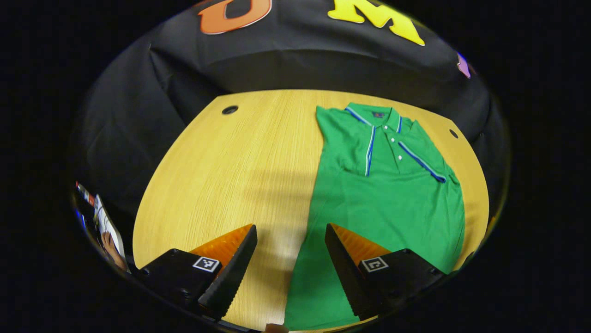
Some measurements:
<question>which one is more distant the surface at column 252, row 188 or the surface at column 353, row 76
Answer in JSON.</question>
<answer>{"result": "surface at column 353, row 76"}</answer>
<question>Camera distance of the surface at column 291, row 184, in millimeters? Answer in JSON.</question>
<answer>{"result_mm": 229}</answer>
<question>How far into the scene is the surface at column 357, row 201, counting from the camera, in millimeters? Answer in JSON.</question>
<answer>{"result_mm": 200}</answer>
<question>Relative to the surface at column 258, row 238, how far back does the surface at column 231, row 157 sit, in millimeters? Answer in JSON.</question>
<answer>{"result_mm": 93}</answer>
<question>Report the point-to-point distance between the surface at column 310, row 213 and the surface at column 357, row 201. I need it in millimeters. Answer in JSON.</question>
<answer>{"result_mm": 73}</answer>
